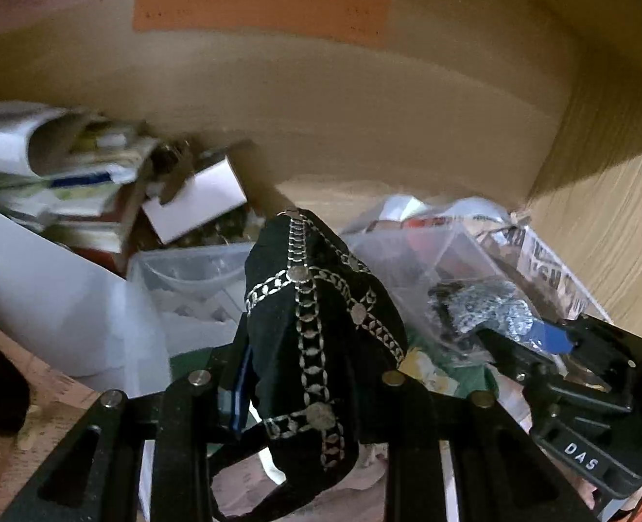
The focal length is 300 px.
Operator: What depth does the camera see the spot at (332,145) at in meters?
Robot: 0.267 m
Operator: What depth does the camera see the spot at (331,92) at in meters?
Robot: 0.229 m
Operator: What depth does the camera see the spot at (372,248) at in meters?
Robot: 0.219 m
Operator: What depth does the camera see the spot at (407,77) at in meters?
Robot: 0.231 m
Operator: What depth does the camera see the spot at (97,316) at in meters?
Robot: 0.151 m
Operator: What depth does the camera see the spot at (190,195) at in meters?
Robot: 0.188 m
